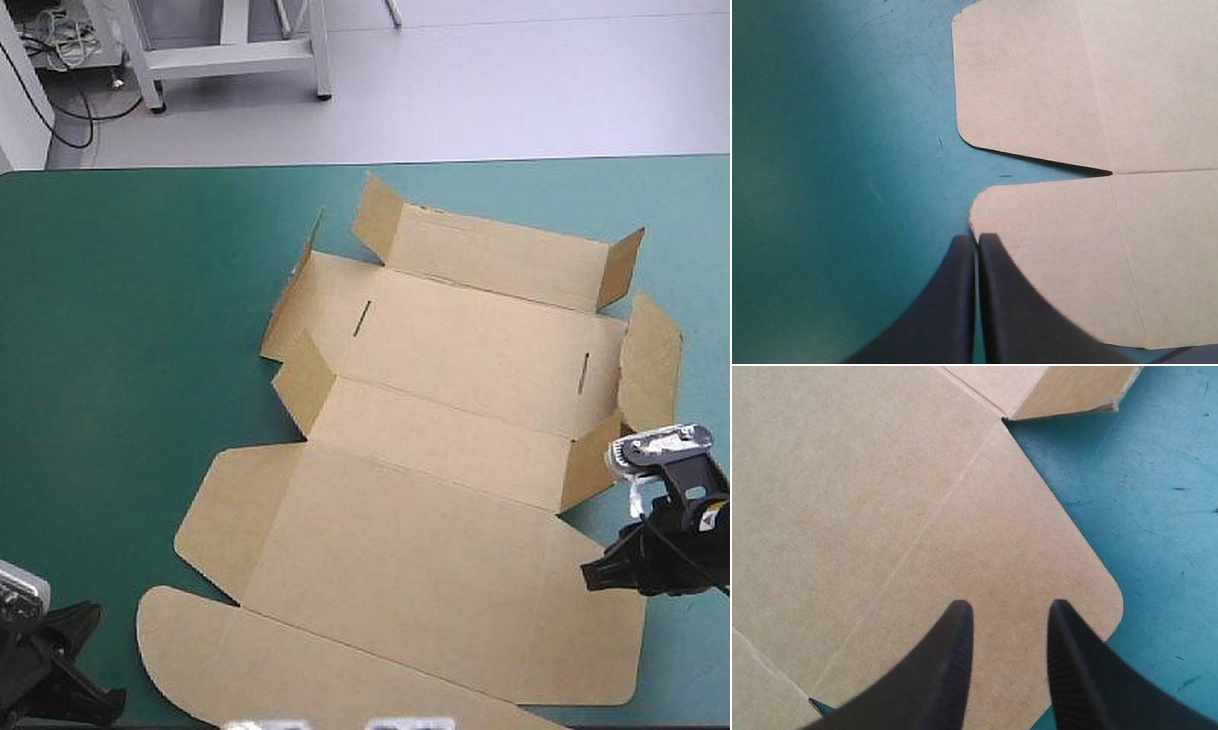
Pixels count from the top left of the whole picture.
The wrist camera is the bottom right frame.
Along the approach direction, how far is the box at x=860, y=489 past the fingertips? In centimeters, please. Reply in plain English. The approach depth from the fingertips to the box at x=860, y=489 is about 10 centimetres.
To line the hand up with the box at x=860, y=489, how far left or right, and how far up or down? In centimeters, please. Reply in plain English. The gripper is lined up with the box at x=860, y=489 once it moves 7 centimetres left and 1 centimetre up.
